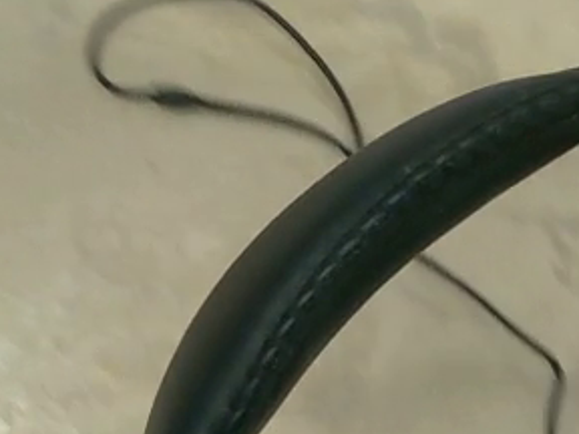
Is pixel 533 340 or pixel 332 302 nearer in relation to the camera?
pixel 332 302

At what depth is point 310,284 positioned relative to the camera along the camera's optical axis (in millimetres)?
110

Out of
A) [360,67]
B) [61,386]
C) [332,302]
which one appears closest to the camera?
[332,302]

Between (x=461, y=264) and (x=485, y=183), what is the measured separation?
30.4cm

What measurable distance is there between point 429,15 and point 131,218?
190 mm

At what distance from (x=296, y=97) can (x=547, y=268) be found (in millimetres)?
146

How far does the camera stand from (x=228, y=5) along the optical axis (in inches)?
17.74

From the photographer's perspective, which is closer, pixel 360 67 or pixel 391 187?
pixel 391 187

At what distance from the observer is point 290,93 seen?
1.431 ft

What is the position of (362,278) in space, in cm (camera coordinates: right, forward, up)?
(0.9, 11.3, -0.8)

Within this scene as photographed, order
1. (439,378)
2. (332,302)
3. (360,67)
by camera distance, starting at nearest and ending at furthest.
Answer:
(332,302) → (439,378) → (360,67)

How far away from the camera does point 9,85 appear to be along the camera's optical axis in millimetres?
414

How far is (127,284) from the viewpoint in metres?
0.386

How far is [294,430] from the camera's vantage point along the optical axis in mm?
372

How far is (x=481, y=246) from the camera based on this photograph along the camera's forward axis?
0.421m

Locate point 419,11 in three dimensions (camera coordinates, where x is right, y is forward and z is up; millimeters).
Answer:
(65, 467, 104)

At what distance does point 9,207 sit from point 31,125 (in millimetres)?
43

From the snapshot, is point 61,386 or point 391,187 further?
point 61,386

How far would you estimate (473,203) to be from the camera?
11.9 centimetres

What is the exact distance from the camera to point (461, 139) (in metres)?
0.116

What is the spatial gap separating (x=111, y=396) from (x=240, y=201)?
0.110m

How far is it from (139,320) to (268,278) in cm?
27.8

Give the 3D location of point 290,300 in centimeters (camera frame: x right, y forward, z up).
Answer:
(0.0, 11.0, -1.1)
